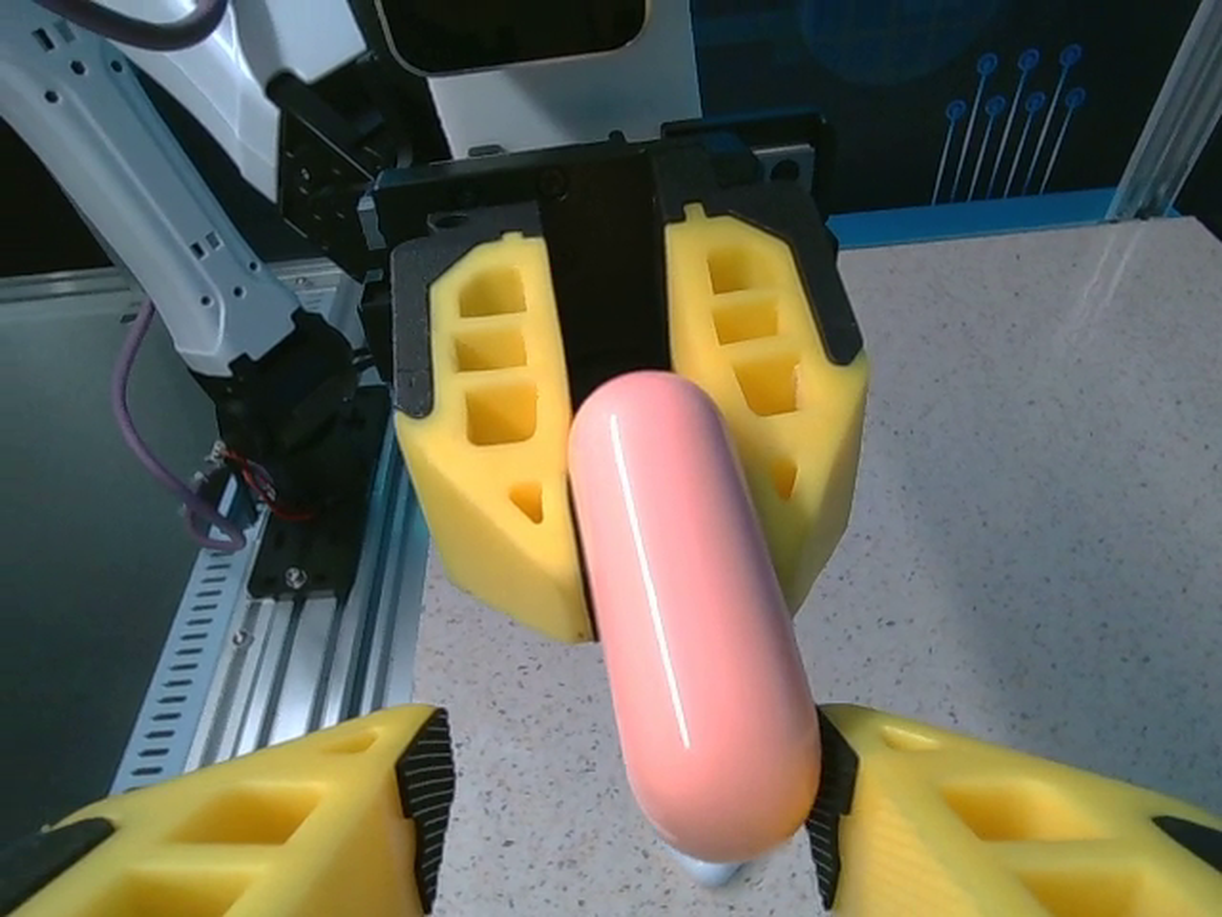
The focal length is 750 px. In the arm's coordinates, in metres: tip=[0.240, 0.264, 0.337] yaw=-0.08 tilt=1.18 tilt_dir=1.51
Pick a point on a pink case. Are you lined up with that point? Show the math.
Pink case: pixel (711, 692)
Going straight down, the gripper lands at: (624, 743)
Offset right in the picture ≈ 0.009 m
Offset up in the picture ≈ -0.004 m
Picture right, in the arm's axes = (cos(yaw), sin(yaw)) = (cos(-0.08), sin(-0.08)) = (0.997, -0.080)
Picture up, in the arm's axes = (-sin(yaw), cos(yaw)) = (0.080, 0.997)
Move = offset right × picture right + offset up × picture up = 0.009 × (0.997, -0.080) + (-0.004) × (0.080, 0.997) = (0.009, -0.005) m
Target = tip + move = (0.240, 0.264) + (0.009, -0.005) = (0.249, 0.259) m
Distance to move = √(0.009² + (-0.005)²) = 0.010 m
Lined up (within 0.02 m)? 0.010 < 0.02, so yes
